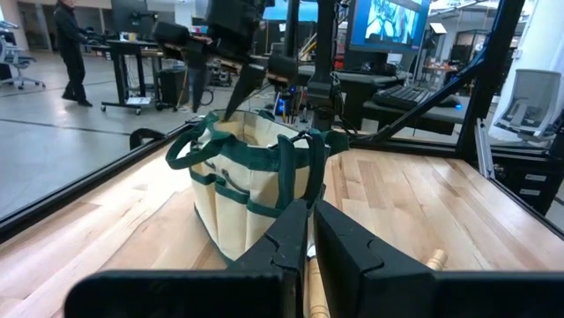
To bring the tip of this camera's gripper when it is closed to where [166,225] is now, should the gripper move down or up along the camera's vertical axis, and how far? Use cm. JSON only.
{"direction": "down", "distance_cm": 6.9}

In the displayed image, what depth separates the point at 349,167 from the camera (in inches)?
25.00

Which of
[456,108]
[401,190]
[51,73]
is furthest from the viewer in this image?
[51,73]

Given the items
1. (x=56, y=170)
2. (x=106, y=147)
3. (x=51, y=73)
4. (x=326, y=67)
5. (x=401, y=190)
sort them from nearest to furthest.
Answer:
(x=401, y=190) → (x=326, y=67) → (x=56, y=170) → (x=106, y=147) → (x=51, y=73)

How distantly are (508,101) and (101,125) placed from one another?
171.37 inches

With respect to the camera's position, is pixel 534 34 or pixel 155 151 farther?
pixel 534 34

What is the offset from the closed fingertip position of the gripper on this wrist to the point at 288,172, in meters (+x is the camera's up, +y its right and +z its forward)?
(0.011, -0.007, 0.108)

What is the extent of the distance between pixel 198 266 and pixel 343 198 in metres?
0.27

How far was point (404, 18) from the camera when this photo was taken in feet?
3.95

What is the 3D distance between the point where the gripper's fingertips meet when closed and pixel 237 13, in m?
0.29

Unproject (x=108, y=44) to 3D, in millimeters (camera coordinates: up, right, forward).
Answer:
(1394, -2091, 3360)

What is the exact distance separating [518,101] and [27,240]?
12.345 ft

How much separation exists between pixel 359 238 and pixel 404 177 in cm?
59.0

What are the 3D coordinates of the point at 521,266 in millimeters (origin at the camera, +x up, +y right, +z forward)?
(-137, 311, 371)

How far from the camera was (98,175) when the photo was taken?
483 mm

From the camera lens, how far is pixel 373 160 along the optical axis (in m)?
0.69

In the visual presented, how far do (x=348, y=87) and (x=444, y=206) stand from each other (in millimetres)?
707

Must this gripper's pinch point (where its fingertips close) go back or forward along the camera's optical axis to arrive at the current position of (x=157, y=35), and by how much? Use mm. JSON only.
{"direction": "forward", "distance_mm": 243}

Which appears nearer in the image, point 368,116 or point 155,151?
point 155,151

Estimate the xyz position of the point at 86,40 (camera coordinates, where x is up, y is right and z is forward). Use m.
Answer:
(1.462, -2.378, 3.393)

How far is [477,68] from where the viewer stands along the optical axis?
2.252 feet

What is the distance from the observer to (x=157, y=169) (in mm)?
551

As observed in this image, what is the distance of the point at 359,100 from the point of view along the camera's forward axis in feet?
3.65

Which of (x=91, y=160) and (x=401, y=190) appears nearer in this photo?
(x=401, y=190)

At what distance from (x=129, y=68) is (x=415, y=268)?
14.440 feet

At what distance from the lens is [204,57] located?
1.197ft

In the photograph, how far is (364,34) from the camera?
1.09 m
